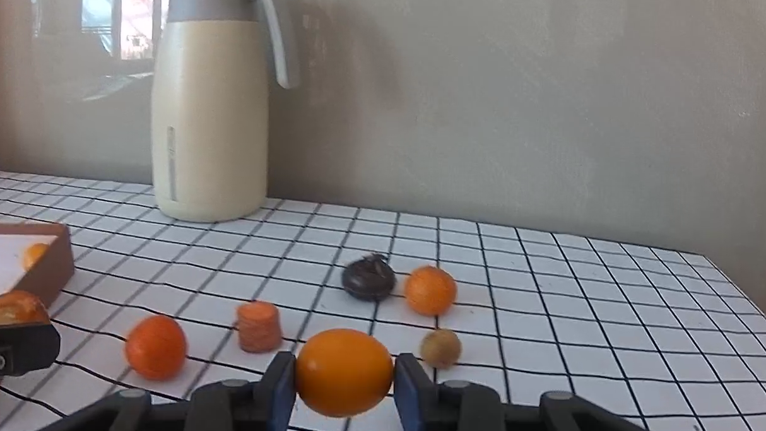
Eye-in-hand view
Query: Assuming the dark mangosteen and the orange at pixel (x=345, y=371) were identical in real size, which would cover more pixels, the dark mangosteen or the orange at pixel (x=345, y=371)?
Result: The orange
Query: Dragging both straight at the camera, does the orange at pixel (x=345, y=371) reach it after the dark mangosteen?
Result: No
